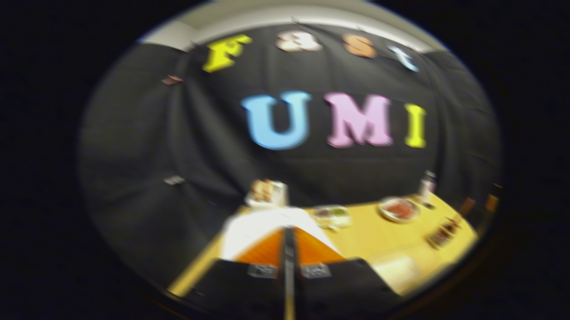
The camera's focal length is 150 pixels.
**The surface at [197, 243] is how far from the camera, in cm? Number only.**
68.7

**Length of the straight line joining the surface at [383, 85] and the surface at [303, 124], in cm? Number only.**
56.8

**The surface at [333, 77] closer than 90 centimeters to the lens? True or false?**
true

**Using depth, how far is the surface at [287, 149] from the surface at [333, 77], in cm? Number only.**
50.2

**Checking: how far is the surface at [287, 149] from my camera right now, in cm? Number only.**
71.3

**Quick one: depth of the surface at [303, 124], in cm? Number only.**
67.1

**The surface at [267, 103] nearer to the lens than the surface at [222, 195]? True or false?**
true

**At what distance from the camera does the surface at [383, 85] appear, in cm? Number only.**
54.3

